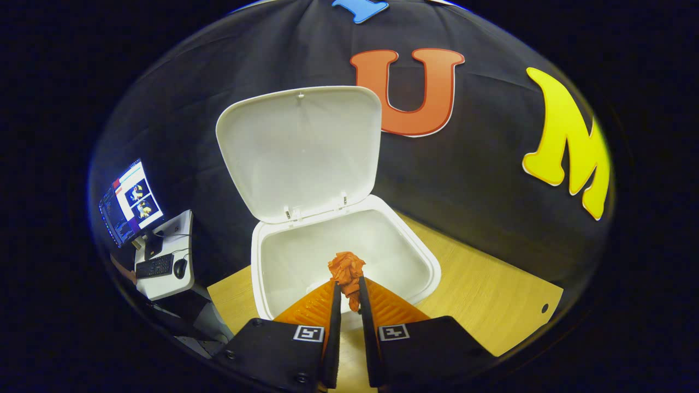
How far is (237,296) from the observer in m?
0.348

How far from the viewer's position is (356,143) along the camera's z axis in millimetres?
202

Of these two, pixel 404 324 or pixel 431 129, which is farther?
pixel 431 129

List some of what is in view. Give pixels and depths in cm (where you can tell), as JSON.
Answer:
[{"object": "side desk", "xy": [164, 287]}, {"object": "open bin", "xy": [404, 256]}, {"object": "monitor", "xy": [130, 201]}, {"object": "crumpled orange paper", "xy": [346, 268], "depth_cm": 14.1}]

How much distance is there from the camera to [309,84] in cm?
51.1

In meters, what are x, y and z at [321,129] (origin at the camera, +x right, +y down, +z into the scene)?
(-0.031, -0.089, 0.174)

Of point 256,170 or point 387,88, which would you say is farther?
point 387,88

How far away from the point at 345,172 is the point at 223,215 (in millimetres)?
823

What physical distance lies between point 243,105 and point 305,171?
11.3cm

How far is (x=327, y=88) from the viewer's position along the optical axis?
0.143 m

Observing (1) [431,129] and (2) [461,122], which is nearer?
(2) [461,122]

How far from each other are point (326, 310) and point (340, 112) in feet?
0.667

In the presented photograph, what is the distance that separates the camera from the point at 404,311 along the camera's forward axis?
8.2 centimetres

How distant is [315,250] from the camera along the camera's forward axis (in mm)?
275

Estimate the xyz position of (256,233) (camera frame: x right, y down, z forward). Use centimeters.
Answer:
(-12.2, 4.8, 20.2)

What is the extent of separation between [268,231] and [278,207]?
0.133 ft

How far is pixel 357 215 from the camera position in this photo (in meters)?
0.255

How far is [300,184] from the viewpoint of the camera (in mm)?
207
